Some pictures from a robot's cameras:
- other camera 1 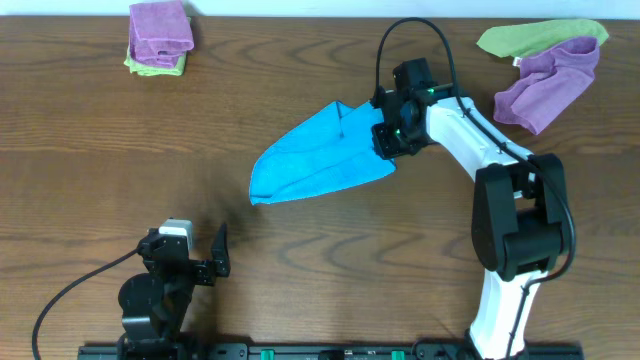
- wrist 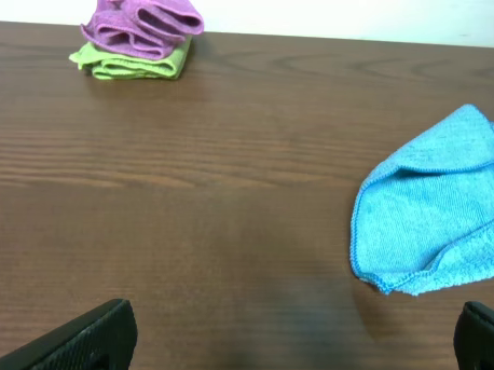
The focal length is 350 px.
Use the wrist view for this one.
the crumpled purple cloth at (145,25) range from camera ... 15.3 inches.
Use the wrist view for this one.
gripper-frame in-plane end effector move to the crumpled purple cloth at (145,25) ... Left by 6.5 inches, up by 2.8 inches.
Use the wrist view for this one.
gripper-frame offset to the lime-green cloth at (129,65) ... Left by 7.6 inches, up by 1.1 inches, forward by 14.5 inches.
